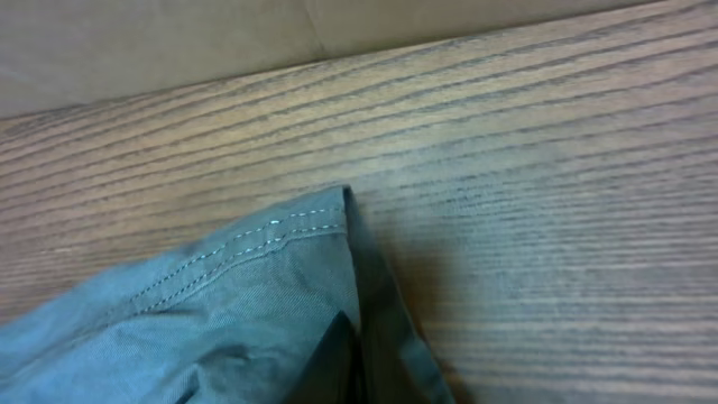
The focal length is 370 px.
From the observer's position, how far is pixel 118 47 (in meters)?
0.16

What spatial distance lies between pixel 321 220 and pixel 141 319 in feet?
0.33

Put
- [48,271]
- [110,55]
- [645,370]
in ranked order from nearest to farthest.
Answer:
[645,370], [110,55], [48,271]

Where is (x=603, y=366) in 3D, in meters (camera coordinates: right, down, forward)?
(0.096, 0.064, 0.140)

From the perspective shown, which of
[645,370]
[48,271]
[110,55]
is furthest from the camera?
[48,271]

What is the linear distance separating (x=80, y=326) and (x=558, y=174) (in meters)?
0.24

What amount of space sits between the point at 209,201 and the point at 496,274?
139 mm

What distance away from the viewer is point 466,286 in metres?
0.15

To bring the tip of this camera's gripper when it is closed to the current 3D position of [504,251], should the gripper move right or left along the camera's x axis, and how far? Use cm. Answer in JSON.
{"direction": "right", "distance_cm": 6.3}

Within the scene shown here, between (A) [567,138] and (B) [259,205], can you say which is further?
(B) [259,205]

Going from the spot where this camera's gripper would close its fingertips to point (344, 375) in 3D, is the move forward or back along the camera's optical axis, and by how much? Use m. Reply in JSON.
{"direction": "back", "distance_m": 0.031}

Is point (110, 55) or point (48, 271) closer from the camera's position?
point (110, 55)

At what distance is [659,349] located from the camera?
137mm

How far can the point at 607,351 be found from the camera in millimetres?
140

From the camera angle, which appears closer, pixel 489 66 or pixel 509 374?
pixel 509 374

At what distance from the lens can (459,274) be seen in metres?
0.15

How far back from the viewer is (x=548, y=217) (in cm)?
15.2

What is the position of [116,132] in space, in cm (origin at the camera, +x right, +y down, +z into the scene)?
(-13.3, -3.7, 20.0)

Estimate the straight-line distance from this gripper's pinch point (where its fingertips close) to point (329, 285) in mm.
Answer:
69

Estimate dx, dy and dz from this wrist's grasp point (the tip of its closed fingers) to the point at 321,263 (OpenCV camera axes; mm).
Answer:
(-15, -6, 71)

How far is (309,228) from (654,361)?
147 millimetres

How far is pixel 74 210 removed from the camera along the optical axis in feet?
0.65

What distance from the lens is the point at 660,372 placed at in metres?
0.14

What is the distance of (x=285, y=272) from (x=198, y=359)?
58 mm

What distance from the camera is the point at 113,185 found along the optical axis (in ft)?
0.64

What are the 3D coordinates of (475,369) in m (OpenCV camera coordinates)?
(0.049, 0.069, 0.148)

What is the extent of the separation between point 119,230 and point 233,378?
9.8 cm
